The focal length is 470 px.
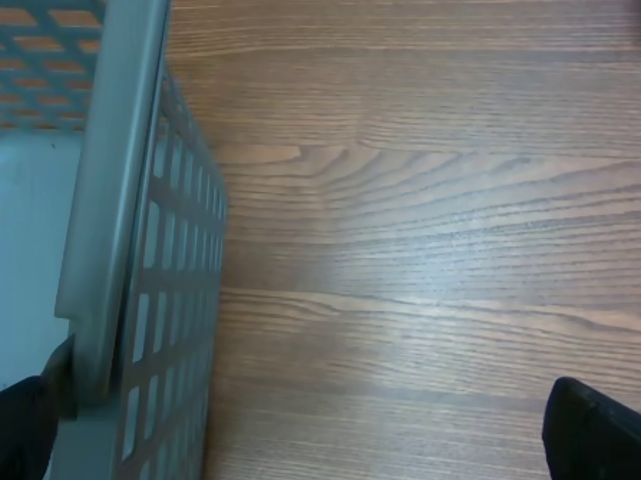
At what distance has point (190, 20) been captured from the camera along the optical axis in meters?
0.408

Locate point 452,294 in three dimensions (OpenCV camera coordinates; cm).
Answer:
(10.4, 4.3, 37.5)

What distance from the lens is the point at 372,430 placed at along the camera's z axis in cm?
36.6

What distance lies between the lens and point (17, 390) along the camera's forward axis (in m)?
0.080

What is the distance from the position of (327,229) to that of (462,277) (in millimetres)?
113

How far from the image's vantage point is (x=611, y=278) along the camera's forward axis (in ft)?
1.223

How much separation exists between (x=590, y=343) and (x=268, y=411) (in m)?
0.255

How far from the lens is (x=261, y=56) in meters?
0.402

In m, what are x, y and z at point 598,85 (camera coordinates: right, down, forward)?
(0.225, -0.126, 0.388)

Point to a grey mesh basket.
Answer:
(116, 166)

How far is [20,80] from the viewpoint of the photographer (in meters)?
0.288

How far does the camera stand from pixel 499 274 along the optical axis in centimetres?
37.6

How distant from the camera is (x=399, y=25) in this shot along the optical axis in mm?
400

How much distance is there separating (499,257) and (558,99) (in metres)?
0.138

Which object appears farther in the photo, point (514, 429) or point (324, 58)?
point (324, 58)

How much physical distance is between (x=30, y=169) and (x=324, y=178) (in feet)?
0.804

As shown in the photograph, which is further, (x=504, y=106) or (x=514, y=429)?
(x=504, y=106)
